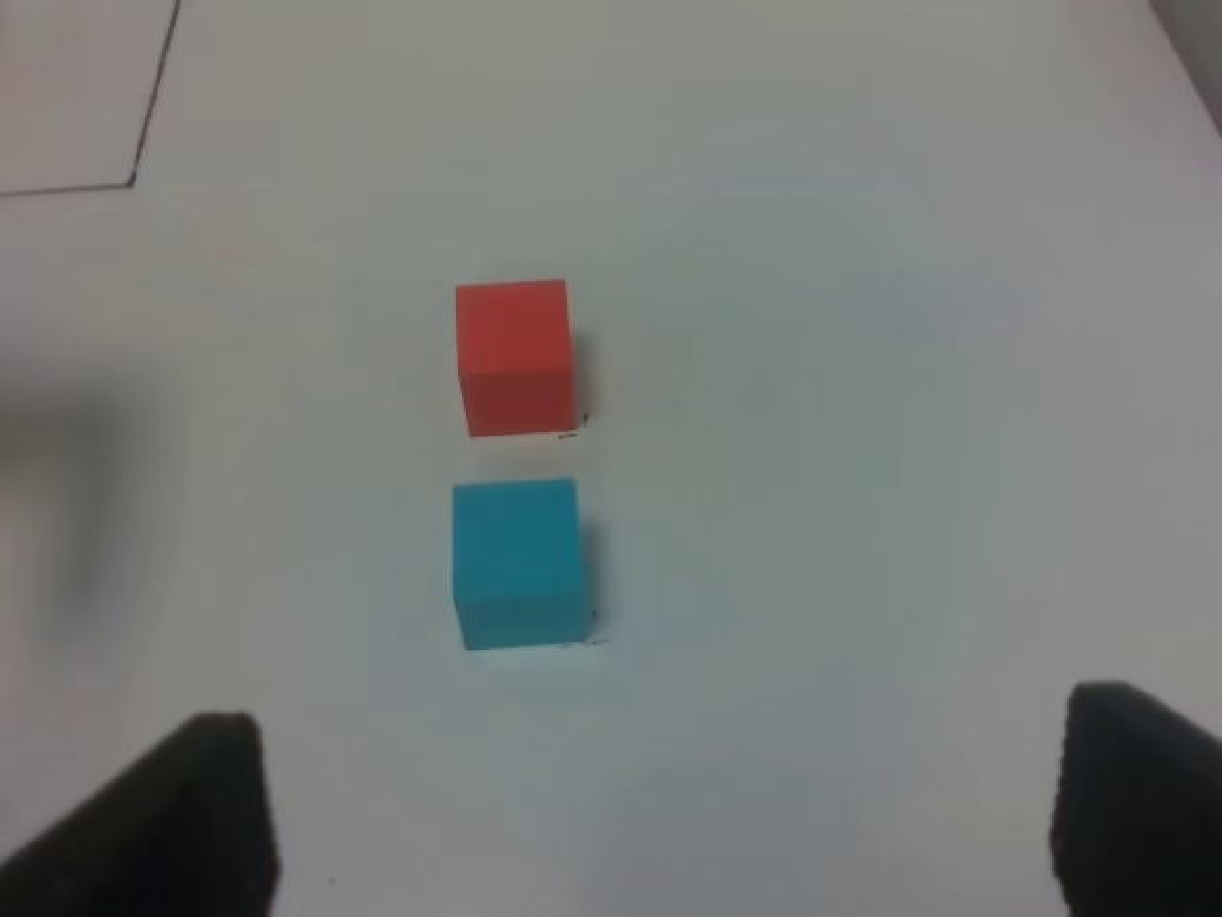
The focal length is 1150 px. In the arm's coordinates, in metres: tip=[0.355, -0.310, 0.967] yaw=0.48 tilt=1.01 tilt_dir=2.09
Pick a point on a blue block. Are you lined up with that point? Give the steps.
Blue block: pixel (520, 564)
Spot straight below the gripper: below the image
Error right in the image ≈ -0.043 m
Error up in the image ≈ 0.138 m
Image right, in the arm's axes = (cos(yaw), sin(yaw)) = (cos(0.48), sin(0.48)) = (0.887, 0.462)
Image up, in the arm's axes = (-sin(yaw), cos(yaw)) = (-0.462, 0.887)
Move = error right · image right + error up · image up = -0.043 · (0.887, 0.462) + 0.138 · (-0.462, 0.887) = (-0.102, 0.103) m
Goal = tip + move = (0.355, -0.310) + (-0.102, 0.103) = (0.253, -0.207) m
Distance to move = √((-0.102)² + 0.103²) = 0.145 m
Lined up (within 0.02 m)? 0.145 ≥ 0.02, so no
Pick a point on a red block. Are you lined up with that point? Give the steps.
Red block: pixel (516, 344)
Spot straight below the gripper: below the image
Error right in the image ≈ -0.047 m
Error up in the image ≈ 0.225 m
Image right, in the arm's axes = (cos(yaw), sin(yaw)) = (cos(0.48), sin(0.48)) = (0.887, 0.462)
Image up, in the arm's axes = (-sin(yaw), cos(yaw)) = (-0.462, 0.887)
Move = error right · image right + error up · image up = -0.047 · (0.887, 0.462) + 0.225 · (-0.462, 0.887) = (-0.146, 0.178) m
Goal = tip + move = (0.355, -0.310) + (-0.146, 0.178) = (0.209, -0.132) m
Distance to move = √((-0.146)² + 0.178²) = 0.230 m
Lined up (within 0.02 m)? 0.230 ≥ 0.02, so no
